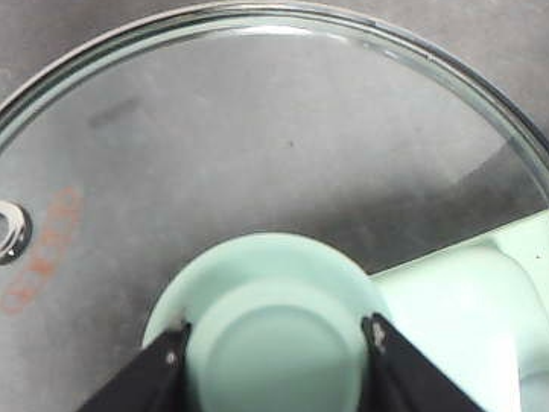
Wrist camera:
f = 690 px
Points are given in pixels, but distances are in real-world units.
(1) Next, the distance between the spot at pixel 171,196 and the spot at pixel 306,315. Reply in plain English.
Solution: About 28.1 centimeters, straight-line.
(2) Depth reading at the spot at pixel 95,326? Reply in plain English.
Solution: Roughly 36.9 centimeters.
(3) Please tell me whether the spot at pixel 22,212 or the spot at pixel 306,315 is farther from the camera. Reply in plain English.
Solution: The more distant is the spot at pixel 22,212.
(4) which one closer to camera, the spot at pixel 472,282 or the spot at pixel 171,196? Reply in plain English.
Solution: It's the spot at pixel 472,282.
(5) From where this photo was taken, how far away is the spot at pixel 405,278? Reply in plain English.
Solution: Depth: 30.0 centimeters.
(6) From the spot at pixel 236,271, how far is the spot at pixel 405,278? Reply in plain English.
Solution: Estimated: 19.9 centimeters.
